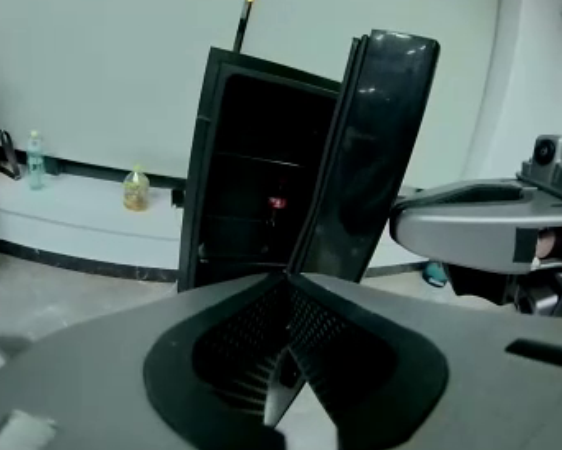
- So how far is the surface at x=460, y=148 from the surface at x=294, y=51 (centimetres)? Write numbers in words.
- One hundred thirty-eight centimetres
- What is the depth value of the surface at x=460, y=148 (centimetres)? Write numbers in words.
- One hundred forty-eight centimetres
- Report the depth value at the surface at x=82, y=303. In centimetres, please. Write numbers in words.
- Ninety-five centimetres
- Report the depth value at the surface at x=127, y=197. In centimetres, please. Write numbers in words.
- Ninety-five centimetres
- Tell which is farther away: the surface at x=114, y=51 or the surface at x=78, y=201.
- The surface at x=78, y=201
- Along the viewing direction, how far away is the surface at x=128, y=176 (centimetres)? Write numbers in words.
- Ninety-four centimetres
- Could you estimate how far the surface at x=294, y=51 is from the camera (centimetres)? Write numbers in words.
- Ninety-four centimetres
